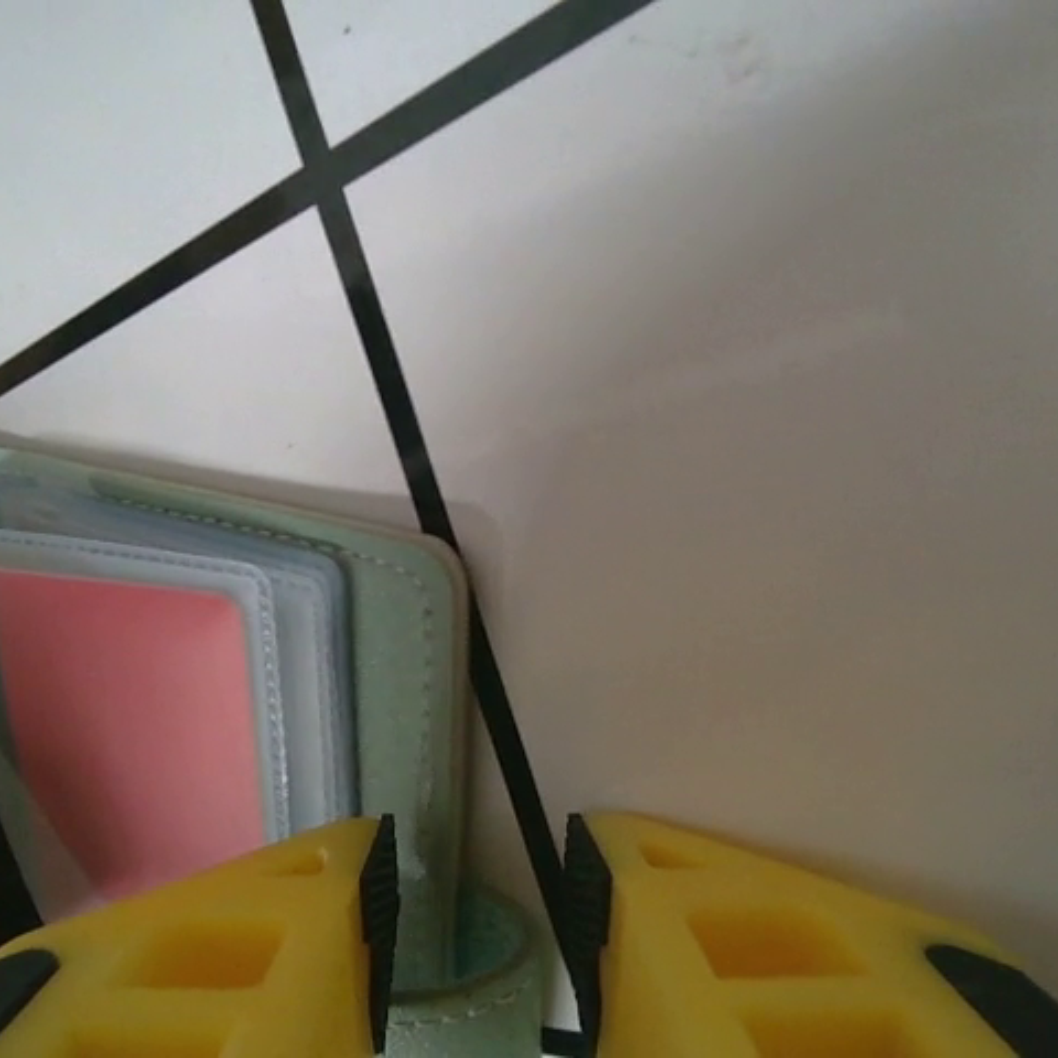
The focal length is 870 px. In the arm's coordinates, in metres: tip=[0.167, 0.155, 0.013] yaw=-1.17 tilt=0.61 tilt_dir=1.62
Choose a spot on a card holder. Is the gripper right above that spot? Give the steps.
Card holder: pixel (411, 686)
Going straight down, the gripper lands at: (507, 836)
Error right in the picture ≈ -0.009 m
Error up in the picture ≈ 0.018 m
Picture right, in the arm's axes = (cos(yaw), sin(yaw)) = (cos(-1.17), sin(-1.17)) = (0.390, -0.921)
Picture up, in the arm's axes = (-sin(yaw), cos(yaw)) = (0.921, 0.390)
Move = error right × picture right + error up × picture up = -0.009 × (0.390, -0.921) + 0.018 × (0.921, 0.390) = (0.013, 0.015) m
Goal = tip + move = (0.167, 0.155) + (0.013, 0.015) = (0.180, 0.170) m
Length of the move = √(0.013² + 0.015²) = 0.01985 m
Lined up (within 0.02 m)? 0.01985 < 0.02, so yes
